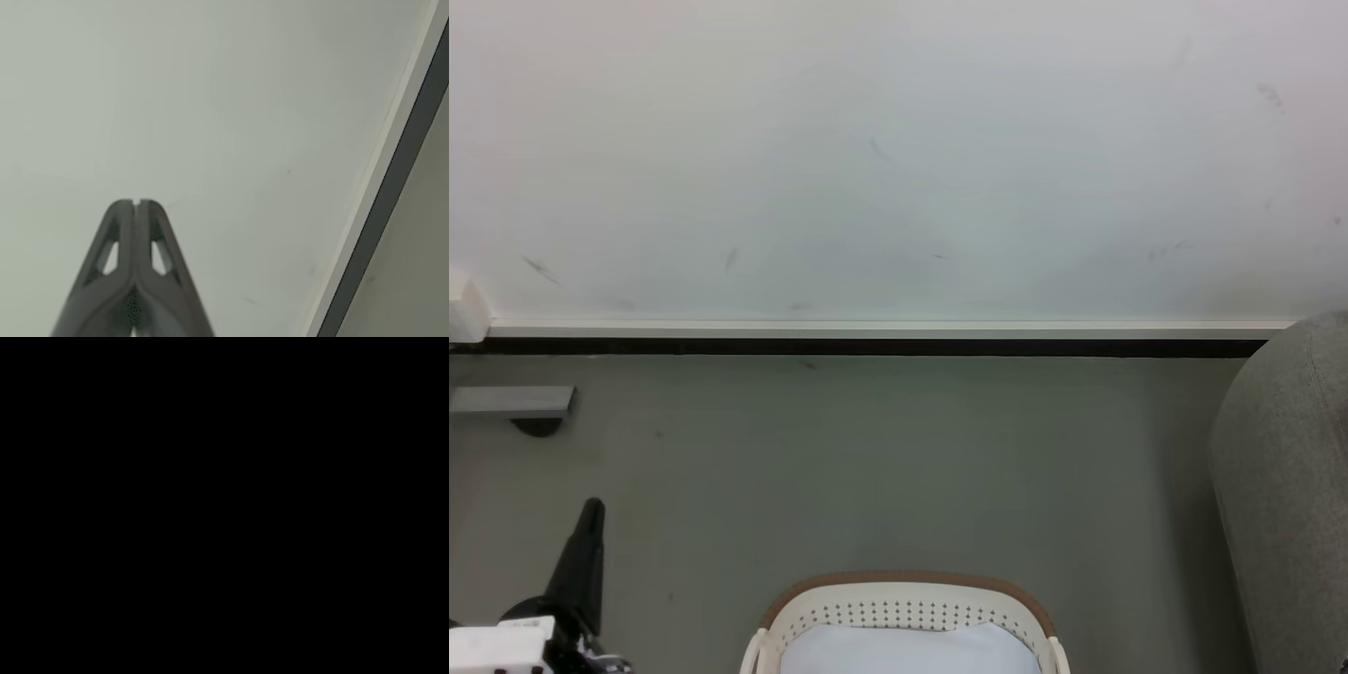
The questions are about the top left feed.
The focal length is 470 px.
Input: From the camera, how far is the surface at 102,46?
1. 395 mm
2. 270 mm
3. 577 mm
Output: 3
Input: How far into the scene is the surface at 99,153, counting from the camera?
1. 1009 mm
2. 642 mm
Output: 2
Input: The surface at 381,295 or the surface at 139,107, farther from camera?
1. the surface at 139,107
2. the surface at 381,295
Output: 2
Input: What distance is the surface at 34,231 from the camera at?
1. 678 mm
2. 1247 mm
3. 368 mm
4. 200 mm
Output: 1
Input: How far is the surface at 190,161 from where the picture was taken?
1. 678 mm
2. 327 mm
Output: 1
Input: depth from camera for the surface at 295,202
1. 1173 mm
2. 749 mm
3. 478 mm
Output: 2
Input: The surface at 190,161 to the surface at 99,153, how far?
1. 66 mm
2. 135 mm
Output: 2
